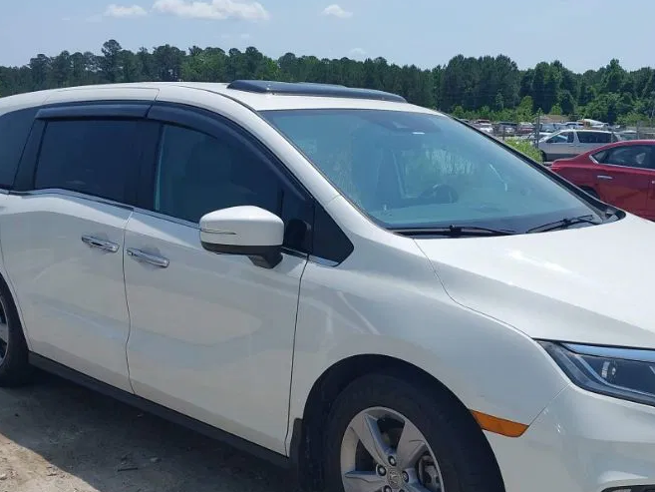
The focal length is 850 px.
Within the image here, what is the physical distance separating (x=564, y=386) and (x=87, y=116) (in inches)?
122

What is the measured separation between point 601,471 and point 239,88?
8.37 ft

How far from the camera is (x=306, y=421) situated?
3.39 m

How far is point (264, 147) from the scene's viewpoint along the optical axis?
12.0 feet

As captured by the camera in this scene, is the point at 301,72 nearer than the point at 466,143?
No

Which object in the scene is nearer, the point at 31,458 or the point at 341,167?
the point at 341,167

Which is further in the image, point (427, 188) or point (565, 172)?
point (565, 172)

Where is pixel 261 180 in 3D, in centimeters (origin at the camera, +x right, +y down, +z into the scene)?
(-28, -28, 365)

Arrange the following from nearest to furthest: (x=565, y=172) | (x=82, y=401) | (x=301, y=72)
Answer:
(x=82, y=401)
(x=565, y=172)
(x=301, y=72)

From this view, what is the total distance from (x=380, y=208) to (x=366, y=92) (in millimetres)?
1428

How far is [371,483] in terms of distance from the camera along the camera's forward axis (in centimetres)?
320

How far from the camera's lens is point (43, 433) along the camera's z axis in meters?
4.68

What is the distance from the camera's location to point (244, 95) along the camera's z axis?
406 centimetres

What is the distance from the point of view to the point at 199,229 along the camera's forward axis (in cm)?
368

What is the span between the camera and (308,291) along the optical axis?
3314 millimetres

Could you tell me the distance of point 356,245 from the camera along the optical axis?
3.26 m

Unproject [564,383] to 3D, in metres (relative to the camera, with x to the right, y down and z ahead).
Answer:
(0.75, 0.44, 2.66)

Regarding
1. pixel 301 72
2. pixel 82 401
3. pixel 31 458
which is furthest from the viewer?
pixel 301 72

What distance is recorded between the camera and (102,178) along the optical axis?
4434mm

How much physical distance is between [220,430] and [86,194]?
151 centimetres

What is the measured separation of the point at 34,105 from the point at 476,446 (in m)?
3.59

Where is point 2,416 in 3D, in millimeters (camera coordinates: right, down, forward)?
(-1880, 988, 4926)

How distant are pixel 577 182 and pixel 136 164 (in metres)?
11.5
